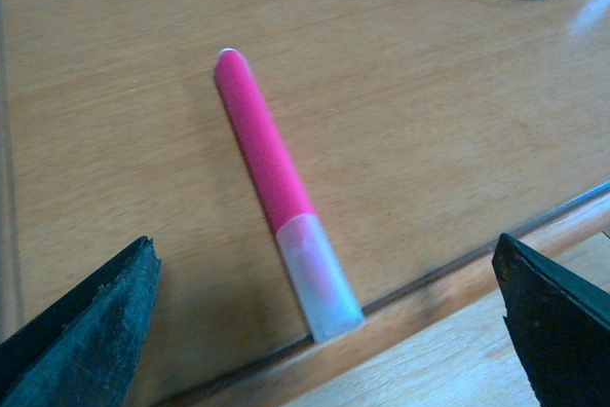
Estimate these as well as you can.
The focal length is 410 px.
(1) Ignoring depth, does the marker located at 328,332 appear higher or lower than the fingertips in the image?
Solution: In the image, the marker located at 328,332 appears lower than the fingertips.
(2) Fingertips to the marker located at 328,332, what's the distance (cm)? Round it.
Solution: I'd put it at 3 cm.
